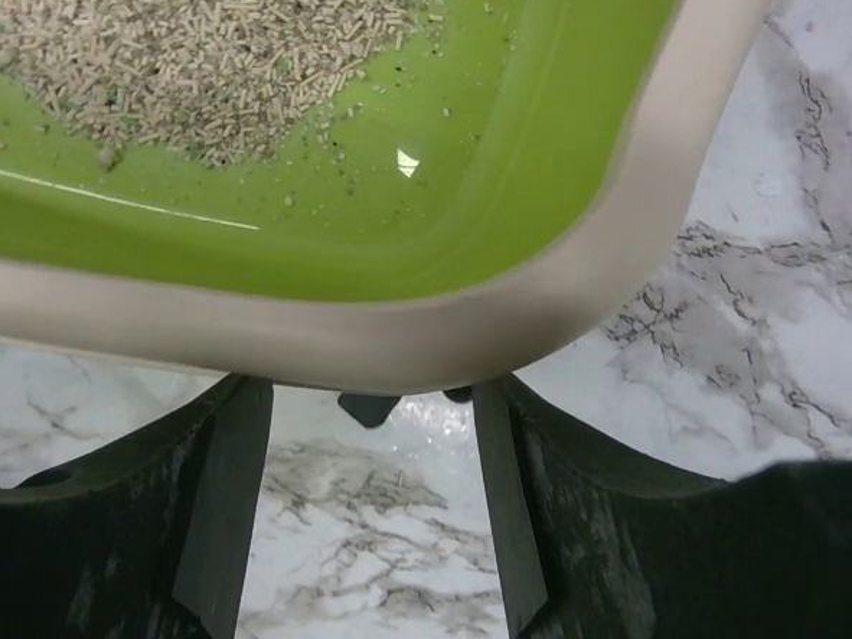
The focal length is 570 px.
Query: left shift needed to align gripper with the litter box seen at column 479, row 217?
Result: no
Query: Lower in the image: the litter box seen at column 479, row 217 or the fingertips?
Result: the fingertips
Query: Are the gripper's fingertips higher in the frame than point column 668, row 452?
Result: yes
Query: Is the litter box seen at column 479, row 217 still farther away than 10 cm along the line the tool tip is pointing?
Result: no
